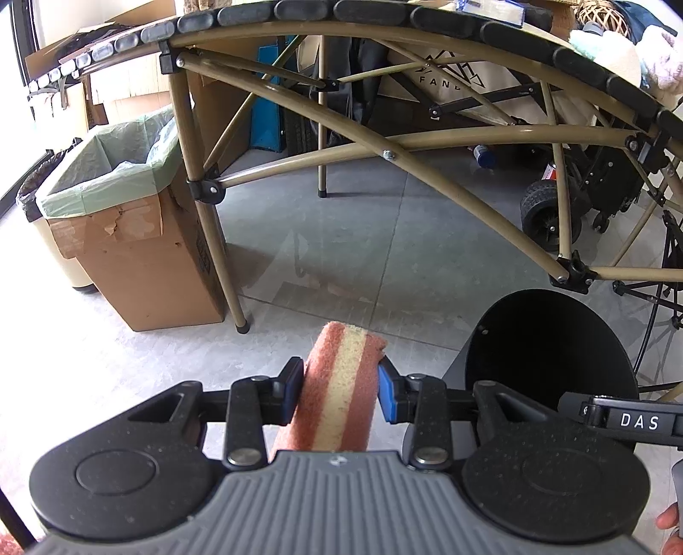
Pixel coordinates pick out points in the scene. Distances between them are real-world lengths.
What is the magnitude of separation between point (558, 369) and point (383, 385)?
1.118 feet

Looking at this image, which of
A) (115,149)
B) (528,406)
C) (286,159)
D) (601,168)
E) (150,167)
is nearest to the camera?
(528,406)

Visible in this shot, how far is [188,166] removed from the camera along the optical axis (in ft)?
0.960

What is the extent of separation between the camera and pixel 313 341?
1.817 ft

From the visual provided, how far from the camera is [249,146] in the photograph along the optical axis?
97.3 centimetres

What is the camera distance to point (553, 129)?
17.2 cm

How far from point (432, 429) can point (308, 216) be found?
728mm

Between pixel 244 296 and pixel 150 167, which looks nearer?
pixel 150 167

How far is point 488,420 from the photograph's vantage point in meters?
0.071

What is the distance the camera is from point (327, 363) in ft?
0.425

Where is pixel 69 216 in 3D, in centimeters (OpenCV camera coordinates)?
(-35.0, -8.9, 29.6)

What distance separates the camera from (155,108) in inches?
26.05

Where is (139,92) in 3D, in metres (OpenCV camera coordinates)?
(-0.544, -0.525, 0.622)

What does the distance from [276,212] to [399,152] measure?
590 millimetres

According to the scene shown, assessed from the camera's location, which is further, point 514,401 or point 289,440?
point 289,440

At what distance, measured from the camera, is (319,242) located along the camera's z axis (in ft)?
2.318

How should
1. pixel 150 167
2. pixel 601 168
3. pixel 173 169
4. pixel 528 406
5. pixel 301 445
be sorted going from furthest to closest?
pixel 601 168 → pixel 173 169 → pixel 150 167 → pixel 301 445 → pixel 528 406

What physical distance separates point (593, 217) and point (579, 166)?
16.08 inches

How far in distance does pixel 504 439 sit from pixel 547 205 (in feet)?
2.518

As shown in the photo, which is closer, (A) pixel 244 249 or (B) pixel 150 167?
(B) pixel 150 167

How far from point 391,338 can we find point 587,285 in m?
0.363

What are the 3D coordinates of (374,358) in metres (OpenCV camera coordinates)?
(0.015, 0.033, 0.138)

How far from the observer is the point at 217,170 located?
0.331 meters
